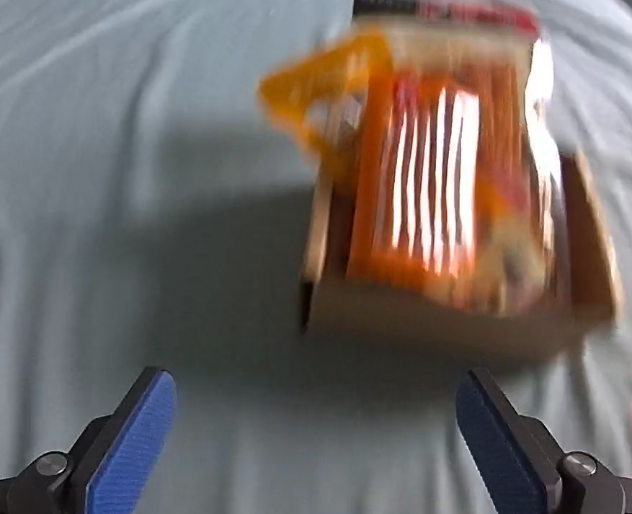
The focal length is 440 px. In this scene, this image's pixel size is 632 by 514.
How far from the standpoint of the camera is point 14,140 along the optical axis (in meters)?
0.33

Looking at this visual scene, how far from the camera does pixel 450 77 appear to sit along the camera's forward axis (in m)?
0.24

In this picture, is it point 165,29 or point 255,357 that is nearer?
point 255,357

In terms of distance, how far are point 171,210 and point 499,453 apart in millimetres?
271

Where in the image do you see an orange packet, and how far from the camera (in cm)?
(424, 186), 20.9 cm

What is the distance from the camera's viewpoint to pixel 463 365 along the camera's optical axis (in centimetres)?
26.0

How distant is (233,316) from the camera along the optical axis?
26.5 centimetres

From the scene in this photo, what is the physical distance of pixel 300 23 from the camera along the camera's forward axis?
45.5cm

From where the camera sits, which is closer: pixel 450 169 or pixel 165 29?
pixel 450 169

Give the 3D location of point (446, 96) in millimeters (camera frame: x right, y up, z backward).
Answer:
(72, 89, -228)

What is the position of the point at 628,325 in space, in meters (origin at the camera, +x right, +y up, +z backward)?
(0.242, -0.054, -0.280)

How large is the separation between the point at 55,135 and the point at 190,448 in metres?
0.29

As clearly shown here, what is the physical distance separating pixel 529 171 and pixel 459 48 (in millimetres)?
94

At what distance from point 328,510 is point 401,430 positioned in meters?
0.06

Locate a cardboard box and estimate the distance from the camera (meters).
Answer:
(429, 330), 0.239 meters

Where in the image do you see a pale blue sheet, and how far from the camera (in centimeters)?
(34, 229), 28.5 centimeters

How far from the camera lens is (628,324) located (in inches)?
11.04

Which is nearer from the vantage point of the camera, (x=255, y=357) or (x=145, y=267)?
(x=255, y=357)

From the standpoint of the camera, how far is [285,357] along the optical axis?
254 millimetres

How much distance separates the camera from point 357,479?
220 mm
